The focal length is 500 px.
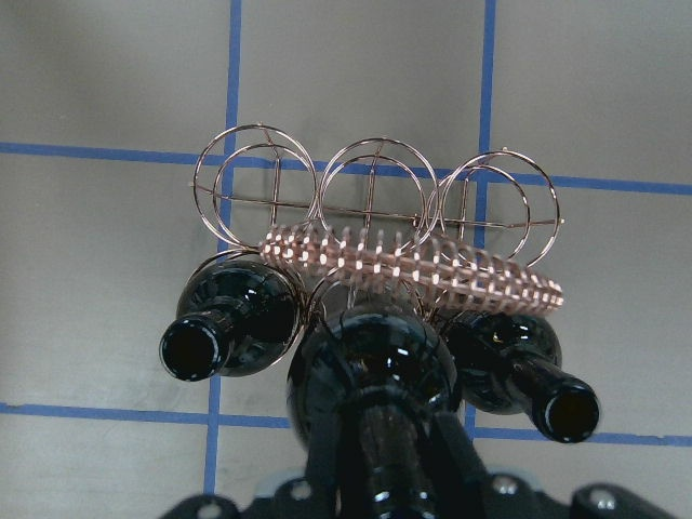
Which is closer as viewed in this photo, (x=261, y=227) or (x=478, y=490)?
(x=478, y=490)

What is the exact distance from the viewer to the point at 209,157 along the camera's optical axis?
0.462 metres

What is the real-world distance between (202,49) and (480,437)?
0.444 m

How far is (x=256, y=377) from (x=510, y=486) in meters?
0.376

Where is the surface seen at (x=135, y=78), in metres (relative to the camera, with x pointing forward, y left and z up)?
(0.461, 0.200, 0.164)

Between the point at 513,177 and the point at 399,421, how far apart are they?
372mm

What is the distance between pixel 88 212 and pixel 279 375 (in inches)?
9.12

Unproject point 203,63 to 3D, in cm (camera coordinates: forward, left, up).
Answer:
(46.2, 13.8, 17.9)

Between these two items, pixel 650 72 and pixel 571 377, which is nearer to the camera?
pixel 571 377

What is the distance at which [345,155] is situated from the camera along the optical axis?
0.465 meters

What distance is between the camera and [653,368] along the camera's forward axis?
1.544 feet

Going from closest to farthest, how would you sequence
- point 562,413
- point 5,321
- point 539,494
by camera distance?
1. point 539,494
2. point 562,413
3. point 5,321

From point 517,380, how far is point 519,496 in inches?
5.65

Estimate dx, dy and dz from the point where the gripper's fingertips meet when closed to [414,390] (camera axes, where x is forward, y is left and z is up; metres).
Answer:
(0.016, -0.011, 0.013)

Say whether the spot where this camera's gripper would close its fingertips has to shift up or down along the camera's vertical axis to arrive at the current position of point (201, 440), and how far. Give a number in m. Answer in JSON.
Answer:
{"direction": "down", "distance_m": 0.110}

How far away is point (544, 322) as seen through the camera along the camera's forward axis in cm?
29.1

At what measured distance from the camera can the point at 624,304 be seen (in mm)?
470

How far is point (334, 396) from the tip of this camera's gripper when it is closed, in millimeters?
31

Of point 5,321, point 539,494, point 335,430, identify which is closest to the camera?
point 539,494

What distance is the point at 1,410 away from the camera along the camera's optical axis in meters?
0.456

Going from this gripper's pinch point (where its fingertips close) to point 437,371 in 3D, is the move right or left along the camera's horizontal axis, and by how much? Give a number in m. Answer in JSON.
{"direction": "right", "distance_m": 0.022}

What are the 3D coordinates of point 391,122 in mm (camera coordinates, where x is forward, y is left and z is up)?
(466, -37, 125)

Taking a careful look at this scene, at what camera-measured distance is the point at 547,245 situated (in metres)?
0.451

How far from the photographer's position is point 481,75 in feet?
1.538

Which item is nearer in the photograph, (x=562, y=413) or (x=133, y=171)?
(x=562, y=413)

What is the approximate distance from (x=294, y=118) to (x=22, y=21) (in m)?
0.268

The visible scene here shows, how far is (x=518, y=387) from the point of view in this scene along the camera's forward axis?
240mm
